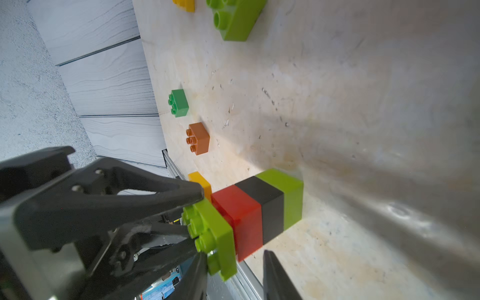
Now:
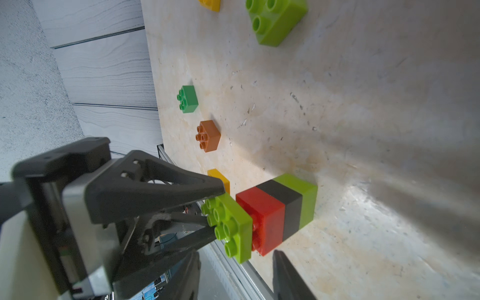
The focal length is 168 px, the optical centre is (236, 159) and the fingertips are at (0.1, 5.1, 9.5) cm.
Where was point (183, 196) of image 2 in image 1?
[147, 207]
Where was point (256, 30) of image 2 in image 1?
[217, 26]
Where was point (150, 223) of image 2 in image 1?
[128, 238]
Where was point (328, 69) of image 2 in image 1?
[292, 59]
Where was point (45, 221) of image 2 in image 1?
out of view
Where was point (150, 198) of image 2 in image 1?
[104, 214]
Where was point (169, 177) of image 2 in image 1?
[142, 185]
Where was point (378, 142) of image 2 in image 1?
[347, 134]
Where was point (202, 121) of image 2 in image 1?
[191, 124]
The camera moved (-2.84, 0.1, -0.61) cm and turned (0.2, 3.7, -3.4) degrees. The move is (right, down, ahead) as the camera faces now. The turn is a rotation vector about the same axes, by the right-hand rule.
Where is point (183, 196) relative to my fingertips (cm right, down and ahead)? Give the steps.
In image 1: (147, 207)
Lens distortion: small
With the camera's turn undone = (147, 207) rotated by (-0.2, -3.7, 3.4) degrees = (130, 204)
Disparity in x = 130 - 183 = -53 px
Pixels from centre = 130 - 236 = -106 px
Depth = (focal length * move right - pixels from centre * move ahead) / disparity = (168 * (-2.84) - (-106) * (-0.61)) / (-53) = (-477.12 - 64.66) / (-53) = -541.78 / (-53) = 10.2 cm
Right of the camera = (x - centre x) * depth / focal length = (183 - 236) * 10.2 / 168 = -3.2 cm
Down from the camera = (y - centre y) * depth / focal length = (196 - 159) * 10.2 / 168 = 2.2 cm
Offset = (right, down, depth) - fingertips = (-3.2, 2.2, 10.2) - (0.1, 5.1, 9.5) = (-3.3, -2.9, 0.7) cm
Between the fingers? no
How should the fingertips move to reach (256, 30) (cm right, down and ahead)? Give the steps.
In image 1: (217, 26)
Lens distortion: small
With the camera's turn undone = (217, 26) rotated by (-0.2, -3.7, 3.4) degrees = (214, 25)
Disparity in x = 214 - 256 = -42 px
Pixels from centre = 214 - 236 = -22 px
Depth = (focal length * move right - pixels from centre * move ahead) / disparity = (168 * (-2.84) - (-22) * (-0.61)) / (-42) = (-477.12 - 13.42) / (-42) = -490.54 / (-42) = 11.7 cm
Right of the camera ~ 1.4 cm
Down from the camera ~ -8.4 cm
Offset = (right, down, depth) - fingertips = (1.4, -8.4, 11.7) - (0.1, 5.1, 9.5) = (1.3, -13.5, 2.2) cm
Between the fingers? no
